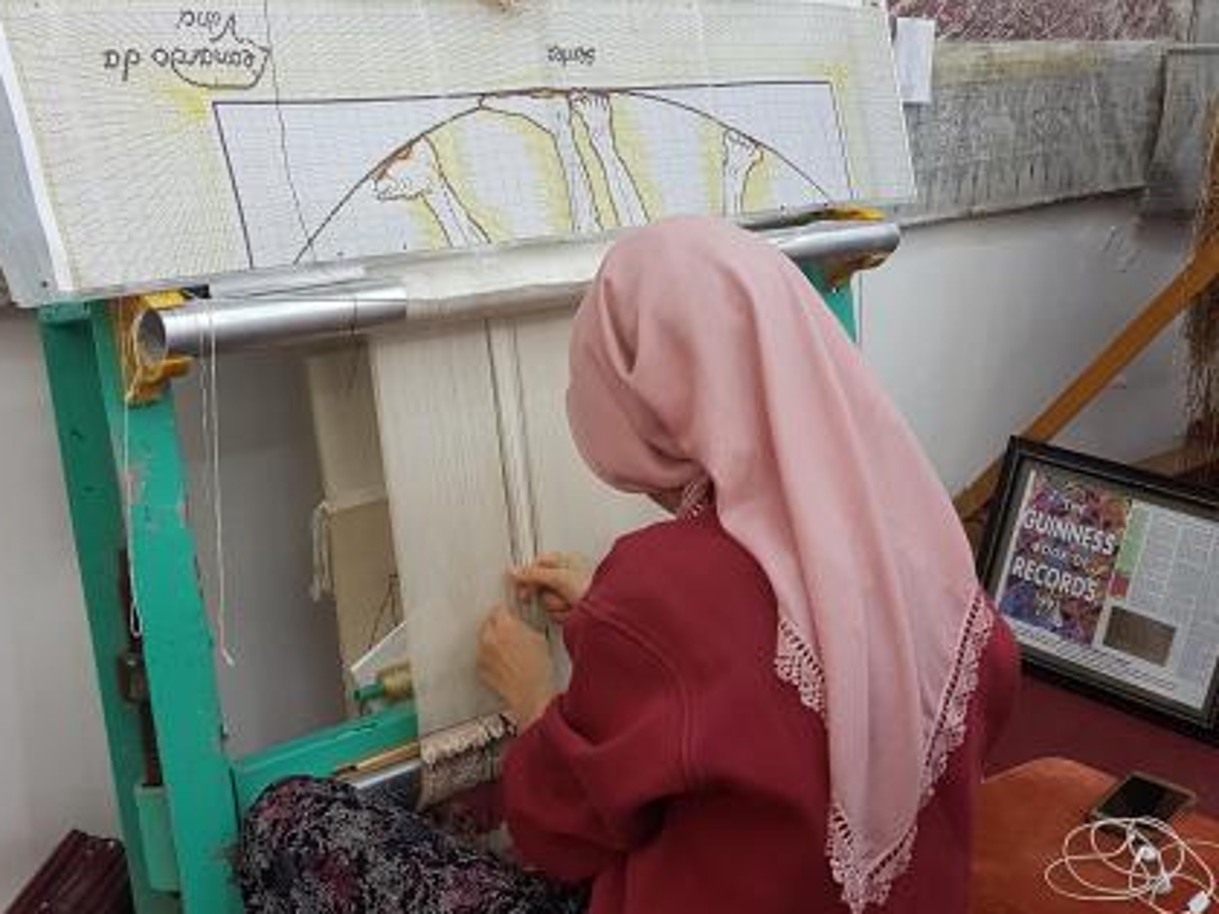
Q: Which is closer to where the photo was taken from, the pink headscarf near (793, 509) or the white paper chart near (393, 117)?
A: Going with the pink headscarf.
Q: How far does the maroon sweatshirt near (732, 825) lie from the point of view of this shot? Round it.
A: 2.3 m from the camera.
